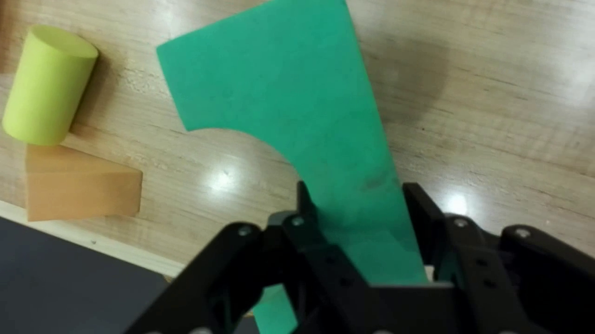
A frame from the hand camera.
How far does the camera sit from point (378, 273)?
Answer:
Around 14.1 cm.
Determine whether the yellow cylinder at (49, 88) is located at a distance greater than 50 cm from the camera.
Answer:
no
From the camera, how far is the green block at (297, 93)?
Answer:
13.3 cm or so.
Give the depth of point (486, 178) relative to the camera.
Answer:
Approximately 21.8 cm.
Can you tell how far point (110, 298) is from the camera?
Answer:
Point (110, 298) sits about 32.2 cm away.
Please give distance of the yellow cylinder at (49, 88) from point (20, 313).
Answer:
Somewhere around 27.1 cm.
What is the distance between point (413, 242) and the green block at (297, 93), measured point to point?
Answer:
Roughly 7.5 cm.
If I'm looking through this camera, how far away is point (244, 166)?
Answer:
Looks like 25.1 cm.
